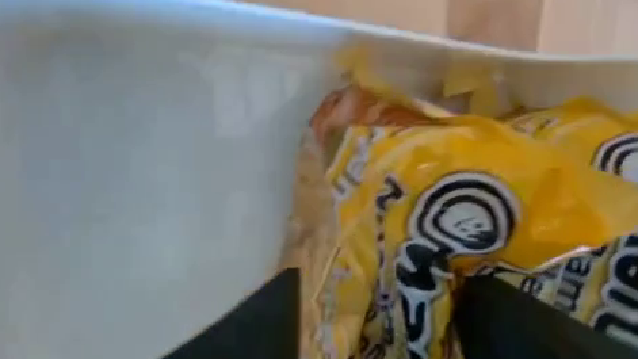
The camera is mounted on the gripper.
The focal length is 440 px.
* **tool-frame move to the yellow noodle packet near [492, 258]:** right 2.1 cm; up 1.8 cm; back 1.7 cm
